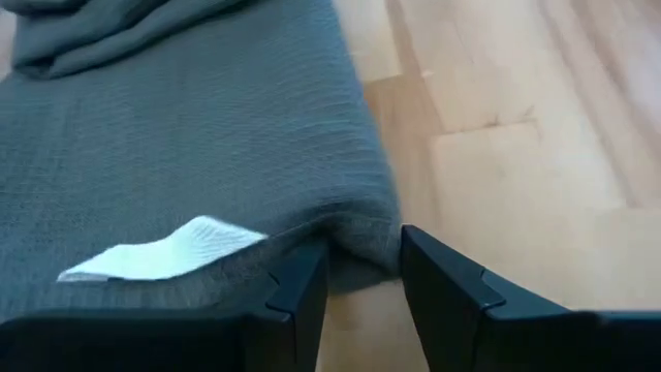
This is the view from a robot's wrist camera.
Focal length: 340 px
gripper move to the white tag @ (166, 248) (L/R, U/D, F/B): 6.5 cm left, 0.1 cm down, 0.0 cm back
